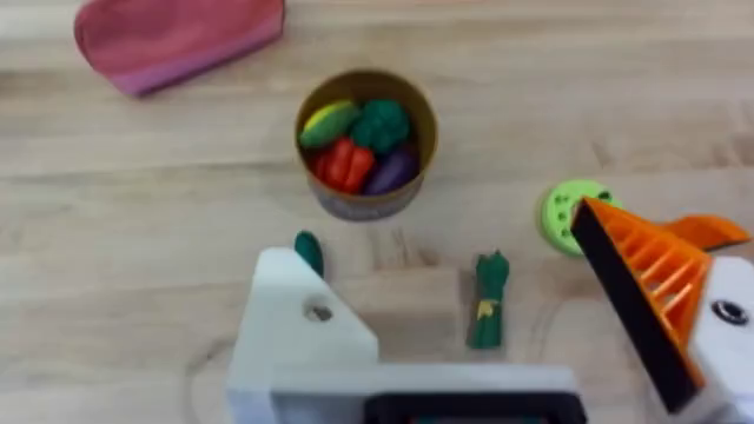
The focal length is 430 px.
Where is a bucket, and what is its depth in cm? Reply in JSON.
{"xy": [368, 141], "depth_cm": 45.8}
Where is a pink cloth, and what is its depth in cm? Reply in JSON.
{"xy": [177, 41], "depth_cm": 50.9}
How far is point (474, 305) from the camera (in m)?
0.47
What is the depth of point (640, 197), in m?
0.52
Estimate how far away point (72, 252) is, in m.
0.47
